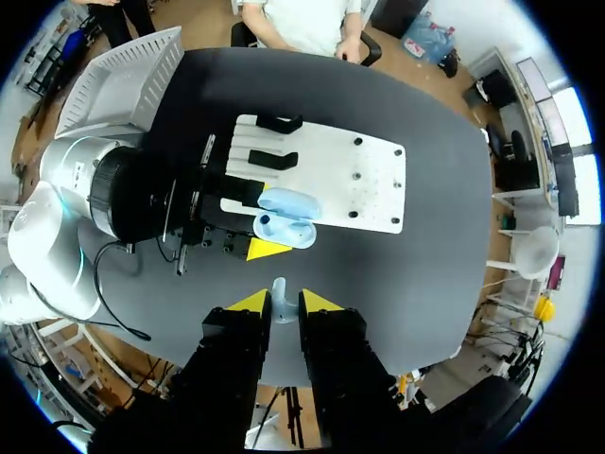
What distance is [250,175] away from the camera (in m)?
0.287

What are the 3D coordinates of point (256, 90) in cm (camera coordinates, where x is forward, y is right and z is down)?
(29.5, -6.1, -23.0)

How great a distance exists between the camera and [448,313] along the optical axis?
33.3 centimetres

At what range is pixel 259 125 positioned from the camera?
268 mm

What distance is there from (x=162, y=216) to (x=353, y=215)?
254 millimetres

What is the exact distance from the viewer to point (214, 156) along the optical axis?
0.290 metres

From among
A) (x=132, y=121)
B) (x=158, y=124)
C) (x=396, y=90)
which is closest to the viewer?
(x=132, y=121)

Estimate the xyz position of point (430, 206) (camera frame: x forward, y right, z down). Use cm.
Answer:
(32.2, 27.0, -2.7)

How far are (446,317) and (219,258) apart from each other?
1.700ft

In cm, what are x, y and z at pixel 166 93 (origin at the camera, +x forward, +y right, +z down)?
(28.1, -24.9, -25.5)

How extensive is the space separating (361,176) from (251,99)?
0.224 meters

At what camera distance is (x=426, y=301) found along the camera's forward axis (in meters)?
0.324

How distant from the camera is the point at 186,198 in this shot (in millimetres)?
151

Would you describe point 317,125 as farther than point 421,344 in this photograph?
No

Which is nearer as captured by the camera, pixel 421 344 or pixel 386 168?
pixel 386 168

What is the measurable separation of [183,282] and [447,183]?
0.543 meters

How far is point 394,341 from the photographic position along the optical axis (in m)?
0.319

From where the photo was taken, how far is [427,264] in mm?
322

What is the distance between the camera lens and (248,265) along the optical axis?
29.4cm

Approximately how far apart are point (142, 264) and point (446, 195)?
1.990 ft

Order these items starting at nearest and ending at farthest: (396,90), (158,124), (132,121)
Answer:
(132,121) < (158,124) < (396,90)

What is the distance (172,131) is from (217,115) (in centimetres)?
8.8
